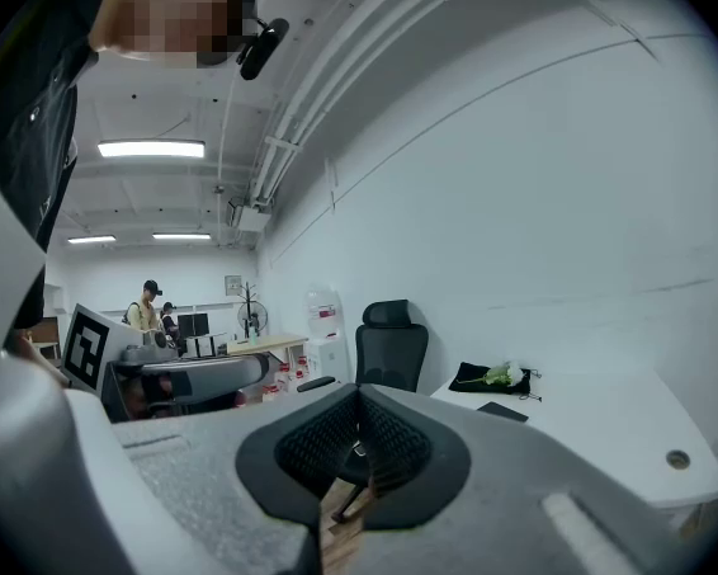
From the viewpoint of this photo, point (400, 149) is 1.16 metres away.
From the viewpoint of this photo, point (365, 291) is 1.50 metres away.
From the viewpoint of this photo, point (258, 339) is 2.55 metres away.
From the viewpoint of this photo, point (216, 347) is 4.06 metres away.
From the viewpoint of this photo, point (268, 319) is 4.34 metres away.
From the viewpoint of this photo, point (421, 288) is 1.10 metres away.
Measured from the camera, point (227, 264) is 4.54 metres away.
